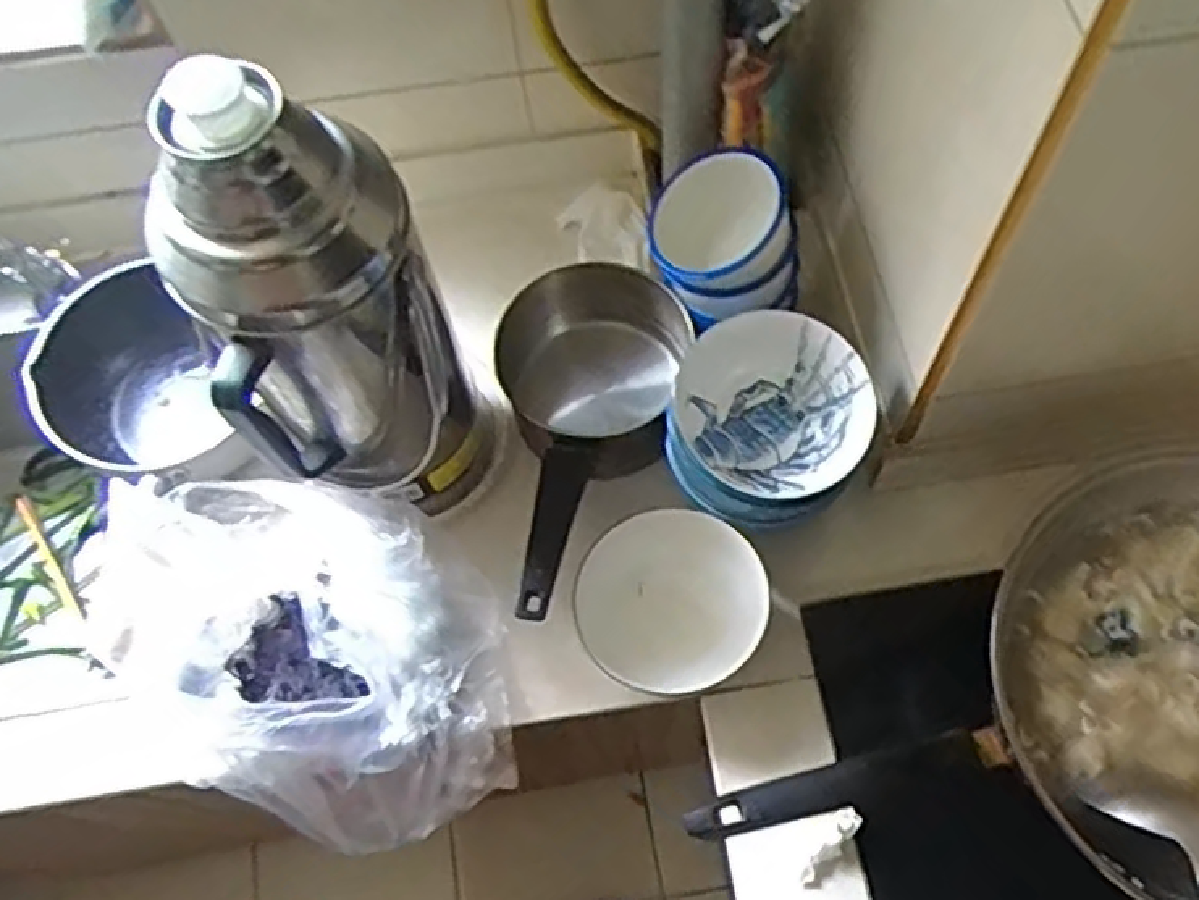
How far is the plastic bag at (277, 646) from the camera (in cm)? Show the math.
Opposite edges: (92, 651), (505, 651)
Real size ≈ 30.8 cm
Size in pixels = 505 − 92 = 413 px
Focal length ≈ 930 px
Distance from the camera = focal length × real size / size in pixels = 930 × 30.8 / 413 = 69.4 cm
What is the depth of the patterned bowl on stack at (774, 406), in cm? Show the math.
Opposite edges: (669, 410), (877, 408)
Real size ≈ 15.8 cm
Size in pixels = √((877 − 669)² + (410 − 408)²) = 208 px
Distance from the camera = focal length × real size / size in pixels = 930 × 15.8 / 208 = 70.6 cm
